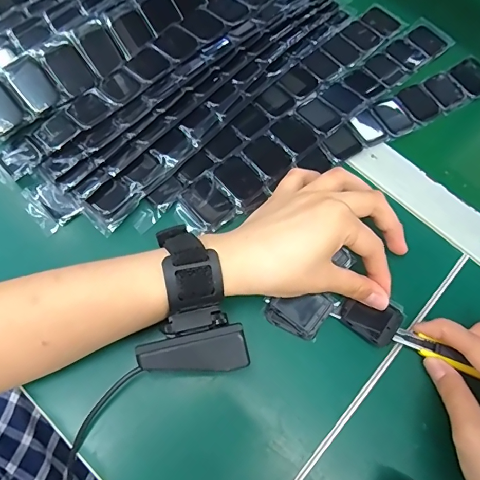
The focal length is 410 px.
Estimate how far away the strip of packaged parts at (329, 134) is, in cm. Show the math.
Endpoints: (183, 220), (431, 25)
Actual size ≈ 28.9 cm
Size in the image = √((431 - 183)² + (220 - 25)²) = 315 px
Distance from the camera = focal length · actual size / size in the image = 410 · 28.9 / 315 = 37.6 cm
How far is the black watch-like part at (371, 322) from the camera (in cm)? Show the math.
Endpoints: (343, 301), (395, 333)
Actual size ≈ 4.5 cm
Size in the image = √((395 - 343)² + (333 - 301)²) = 61 px
Distance from the camera = focal length · actual size / size in the image = 410 · 4.5 / 61 = 30.2 cm
